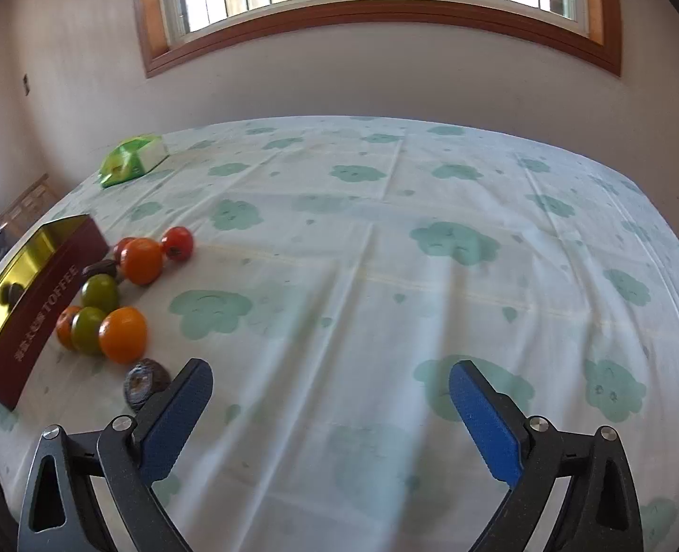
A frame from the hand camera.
which nearer the point at 425,81 or the small dark fruit at pixel 145,383	small dark fruit at pixel 145,383
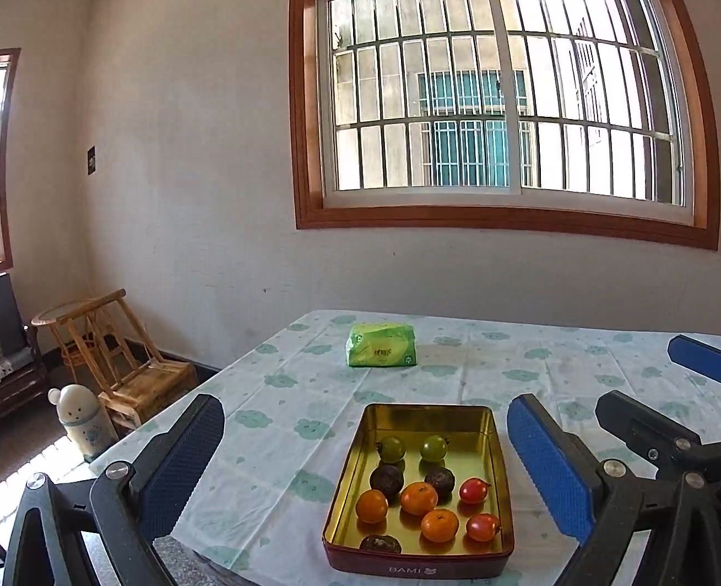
which nearer the table at pixel 280,453 or the shallow rectangular tin at pixel 498,453	shallow rectangular tin
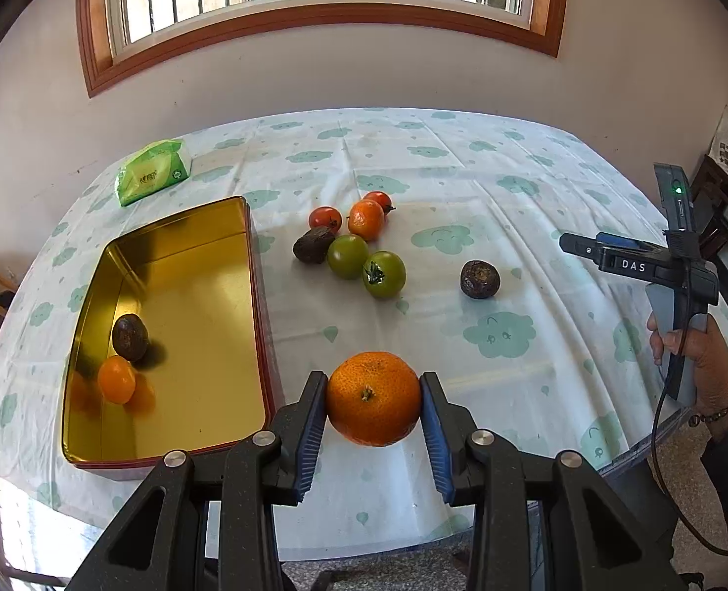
which nearer the orange at pixel 374,400 or the point at 347,226	orange at pixel 374,400
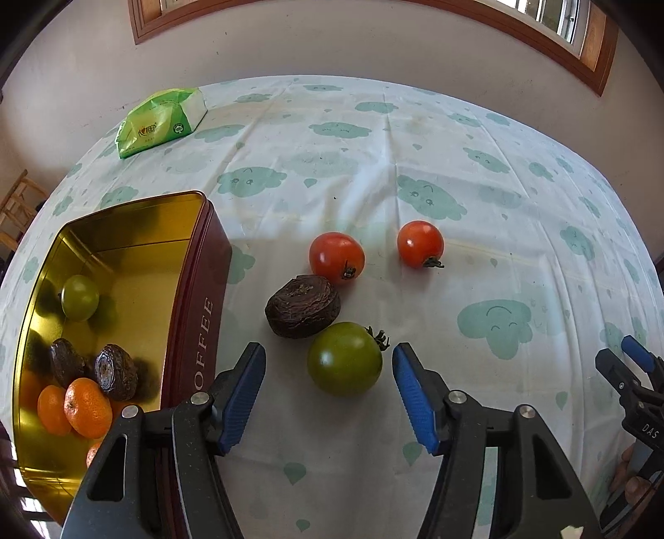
which nearer the point at 120,375 or the green tissue pack at pixel 162,120	point at 120,375
